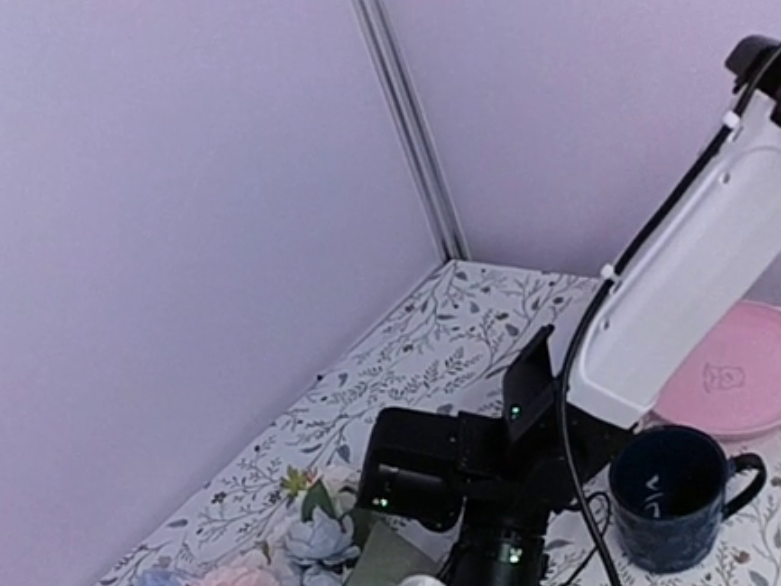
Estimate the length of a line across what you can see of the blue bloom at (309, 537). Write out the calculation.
Real span: about 5.3 cm
Edge pixels: (283, 539), (352, 535)
Apparent span = sqrt((352 - 283)^2 + (539 - 535)^2) = 69 px
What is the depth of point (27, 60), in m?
0.488
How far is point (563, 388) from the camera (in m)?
0.296
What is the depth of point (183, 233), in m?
0.644
